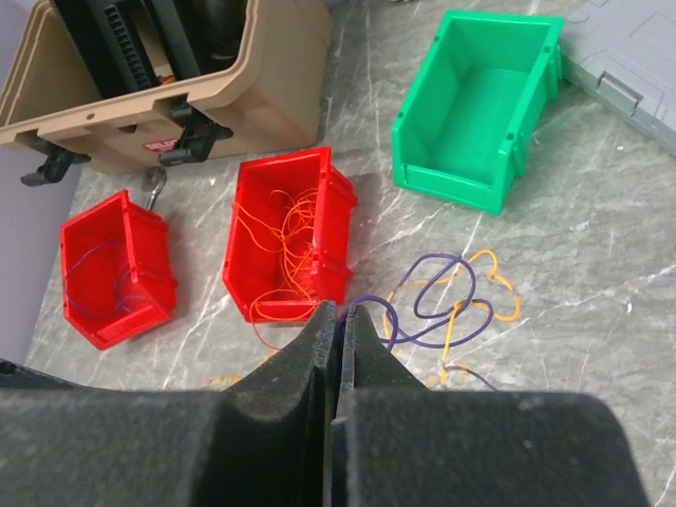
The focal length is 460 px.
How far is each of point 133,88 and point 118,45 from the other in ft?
0.301

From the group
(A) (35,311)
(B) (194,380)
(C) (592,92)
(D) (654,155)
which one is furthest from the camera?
(A) (35,311)

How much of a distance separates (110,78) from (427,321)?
0.580 metres

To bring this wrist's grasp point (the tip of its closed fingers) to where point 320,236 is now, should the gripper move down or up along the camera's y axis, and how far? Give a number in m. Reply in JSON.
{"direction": "up", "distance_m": 0.035}

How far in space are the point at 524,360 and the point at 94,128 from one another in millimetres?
540

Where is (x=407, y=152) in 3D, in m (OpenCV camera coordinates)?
(0.073, -0.105, 0.473)

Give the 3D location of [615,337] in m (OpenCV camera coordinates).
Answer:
(0.239, 0.072, 0.380)

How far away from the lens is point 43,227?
824 mm

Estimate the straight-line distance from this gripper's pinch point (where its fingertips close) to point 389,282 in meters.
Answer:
0.350

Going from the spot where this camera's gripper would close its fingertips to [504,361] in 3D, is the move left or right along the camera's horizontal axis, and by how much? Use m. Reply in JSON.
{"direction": "right", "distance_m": 0.153}

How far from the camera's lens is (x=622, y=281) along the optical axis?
38.9 cm

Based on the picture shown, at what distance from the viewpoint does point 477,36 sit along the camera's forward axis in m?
0.462

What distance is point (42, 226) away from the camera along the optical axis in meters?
0.821

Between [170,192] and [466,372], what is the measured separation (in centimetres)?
50.9

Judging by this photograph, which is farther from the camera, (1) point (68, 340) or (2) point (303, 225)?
(1) point (68, 340)

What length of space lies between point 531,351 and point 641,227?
148 millimetres

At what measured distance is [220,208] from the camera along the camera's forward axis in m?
0.647

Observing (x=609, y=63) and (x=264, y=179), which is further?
(x=264, y=179)

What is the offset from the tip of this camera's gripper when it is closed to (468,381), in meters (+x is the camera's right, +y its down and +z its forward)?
(0.122, 0.103, 0.278)

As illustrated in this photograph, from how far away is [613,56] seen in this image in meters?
0.399

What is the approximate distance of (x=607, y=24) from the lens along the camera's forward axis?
0.410m

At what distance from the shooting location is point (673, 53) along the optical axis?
37.5cm

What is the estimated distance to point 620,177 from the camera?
413 millimetres

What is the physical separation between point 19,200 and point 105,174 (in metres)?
0.145

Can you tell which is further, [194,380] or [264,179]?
[194,380]

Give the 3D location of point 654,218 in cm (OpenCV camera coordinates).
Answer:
(28.2, -3.1, 39.1)

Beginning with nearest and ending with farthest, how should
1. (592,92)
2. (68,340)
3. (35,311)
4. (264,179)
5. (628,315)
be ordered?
1. (628,315)
2. (592,92)
3. (264,179)
4. (68,340)
5. (35,311)
